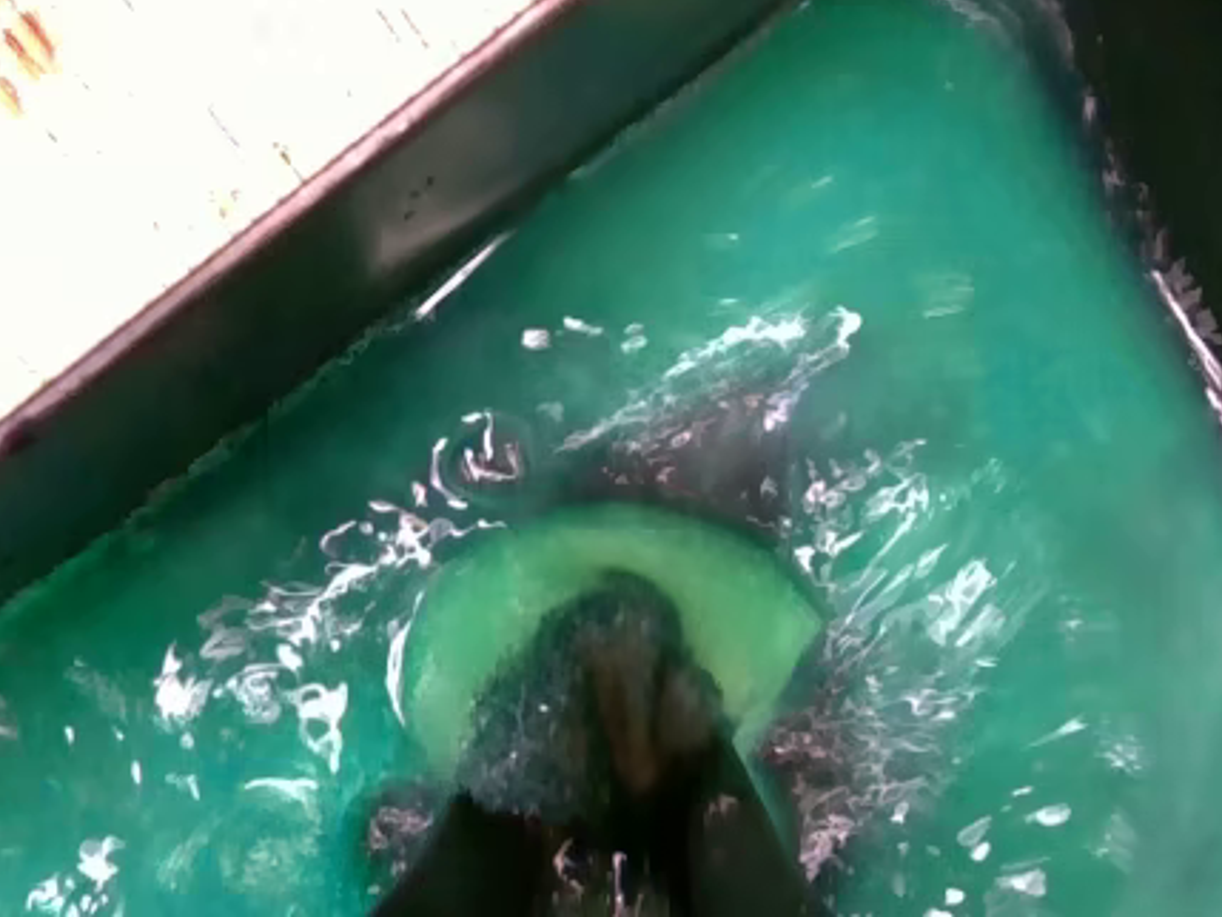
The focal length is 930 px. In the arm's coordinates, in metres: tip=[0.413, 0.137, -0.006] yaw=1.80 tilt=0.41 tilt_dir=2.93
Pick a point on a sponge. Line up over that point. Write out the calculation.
Sponge: at (736, 605)
Going straight down, the gripper lands at: (602, 734)
Gap right in the image ~ 0.013 m
Gap up in the image ~ 0.013 m
Image right, in the arm's axes = (cos(yaw), sin(yaw)) = (cos(1.80), sin(1.80)) = (-0.227, 0.974)
Image up, in the arm's axes = (-sin(yaw), cos(yaw)) = (-0.974, -0.227)
Move = gap right * image right + gap up * image up = 0.013 * (-0.227, 0.974) + 0.013 * (-0.974, -0.227) = (-0.016, 0.010) m
New position = tip + move = (0.413, 0.137) + (-0.016, 0.010) = (0.397, 0.147) m
Distance to move = sqrt((-0.016)**2 + 0.010**2) = 0.019 m
Lined up before the move (within 0.02 m)? 0.019 < 0.02, so yes
